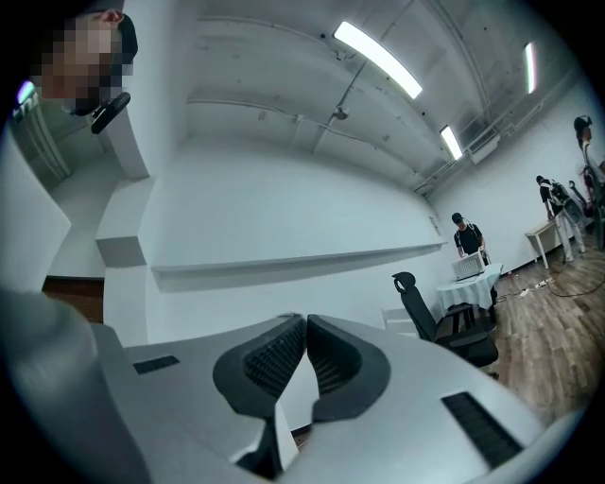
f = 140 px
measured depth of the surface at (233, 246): 0.969 m.
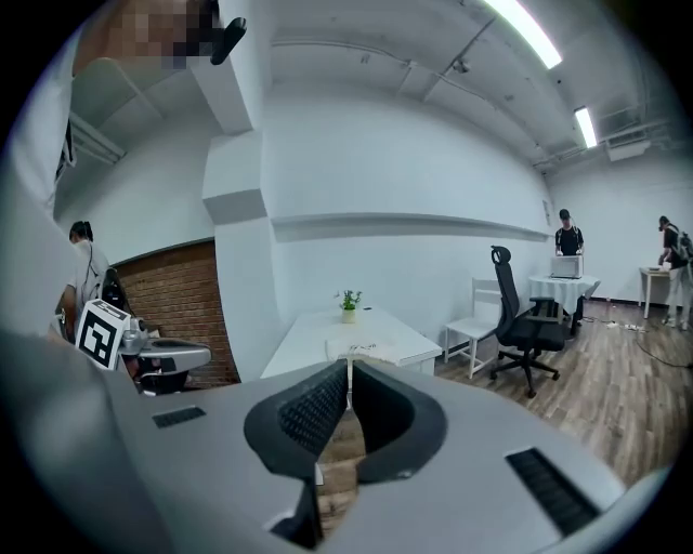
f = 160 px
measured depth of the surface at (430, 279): 1.521 m.
